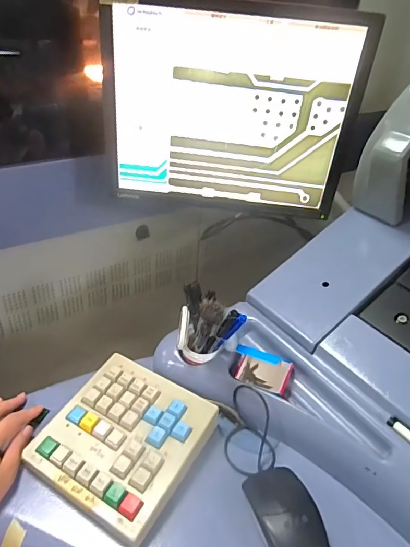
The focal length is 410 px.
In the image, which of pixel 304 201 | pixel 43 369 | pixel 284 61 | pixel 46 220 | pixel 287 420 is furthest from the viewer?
pixel 43 369

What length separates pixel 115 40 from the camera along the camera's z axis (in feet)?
1.82

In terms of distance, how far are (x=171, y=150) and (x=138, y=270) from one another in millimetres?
451

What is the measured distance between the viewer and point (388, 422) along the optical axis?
1.456ft

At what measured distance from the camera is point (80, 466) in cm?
44.4

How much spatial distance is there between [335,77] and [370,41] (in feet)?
0.19

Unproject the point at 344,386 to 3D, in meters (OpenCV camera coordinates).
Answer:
(0.158, 0.127, 0.480)

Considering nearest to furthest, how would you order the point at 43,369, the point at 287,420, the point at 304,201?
the point at 287,420 < the point at 304,201 < the point at 43,369

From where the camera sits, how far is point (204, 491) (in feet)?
1.49

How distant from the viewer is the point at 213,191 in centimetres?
69.0

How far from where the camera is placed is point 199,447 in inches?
18.53

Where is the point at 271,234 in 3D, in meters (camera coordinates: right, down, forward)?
(0.188, -0.111, 1.171)

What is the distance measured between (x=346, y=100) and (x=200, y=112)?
211 mm

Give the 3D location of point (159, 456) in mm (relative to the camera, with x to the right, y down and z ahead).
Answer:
(-48, 192, 451)

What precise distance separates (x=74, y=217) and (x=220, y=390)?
509 mm

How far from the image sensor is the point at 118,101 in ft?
1.98

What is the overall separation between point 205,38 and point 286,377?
0.45m

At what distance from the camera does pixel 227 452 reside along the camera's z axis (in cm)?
48.6

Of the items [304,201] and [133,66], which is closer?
[133,66]

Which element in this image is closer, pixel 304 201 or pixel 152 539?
pixel 152 539

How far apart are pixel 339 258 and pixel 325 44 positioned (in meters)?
0.29

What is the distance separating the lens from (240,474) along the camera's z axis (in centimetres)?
46.6
